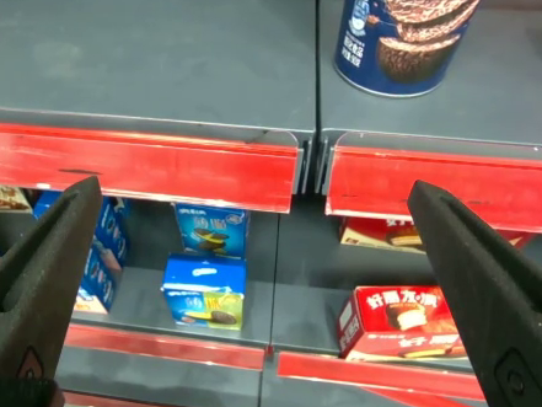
Need depth of the spot at <32, 55> from the camera.
A) 13.7 cm B) 48.6 cm C) 25.8 cm
C

Okay, the red box at <403, 324> versus the red shelf-edge rail at <84, 149>: which one's closer to the camera?
A) the red box B) the red shelf-edge rail
B

Could you estimate how far the spot at <160, 143> is from the camera?
A) 22.6 cm B) 88.2 cm C) 44.7 cm
A

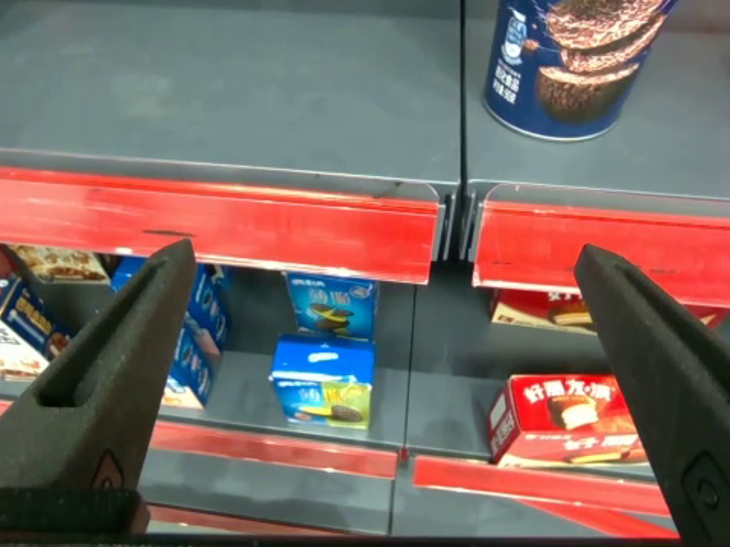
Need depth of the red-edged shelf fronts at <174, 198> from the camera.
A) 16.7 cm B) 11.9 cm C) 33.0 cm D) 23.5 cm
D

Okay, the spot at <498, 382> versus the spot at <353, 379>: which one's closer to the camera?
A) the spot at <353, 379> B) the spot at <498, 382>
A

Could you estimate how far the spot at <641, 195> is from the camera?
A) 9.8 cm B) 21.2 cm C) 4.5 cm D) 45.9 cm
B

